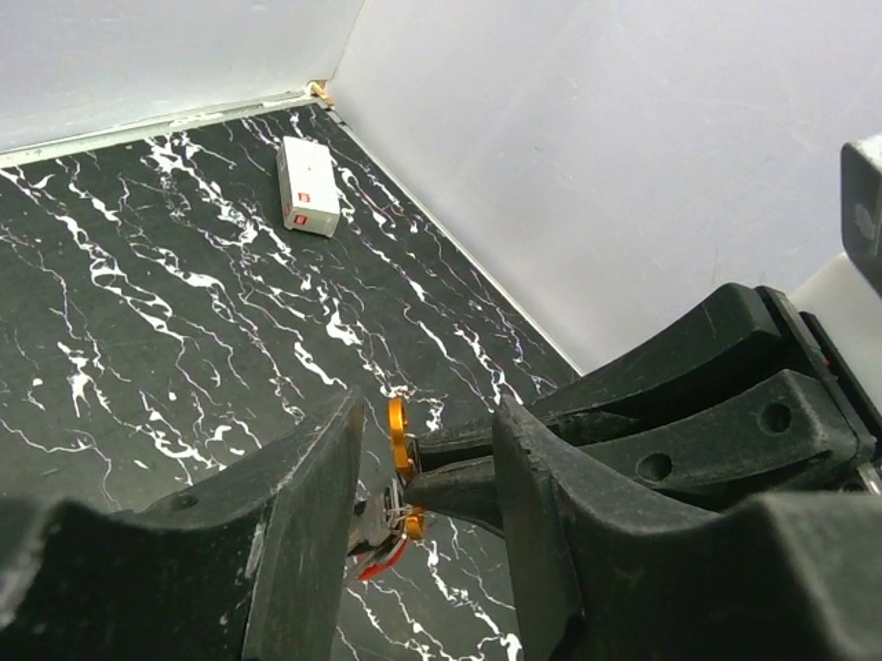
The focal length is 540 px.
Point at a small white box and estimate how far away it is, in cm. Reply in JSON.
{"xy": [310, 205], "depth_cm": 57.2}
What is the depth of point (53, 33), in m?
0.449
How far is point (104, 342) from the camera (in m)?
0.426
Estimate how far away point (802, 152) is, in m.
0.500
